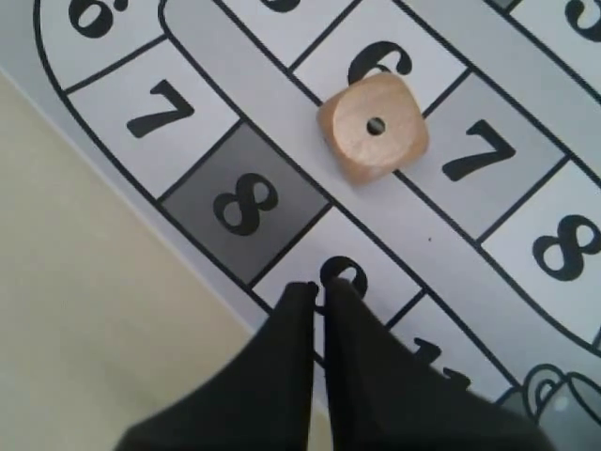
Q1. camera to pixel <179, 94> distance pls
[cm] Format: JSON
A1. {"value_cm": 17.5}

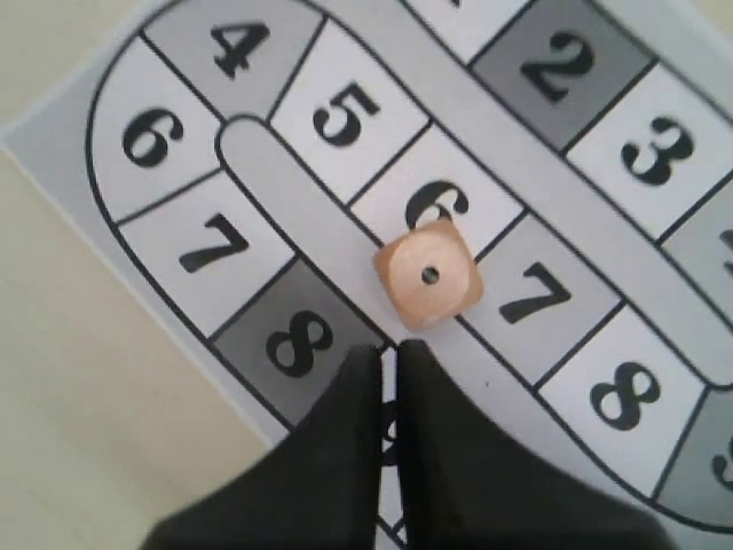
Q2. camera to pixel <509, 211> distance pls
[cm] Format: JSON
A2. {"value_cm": 20.4}

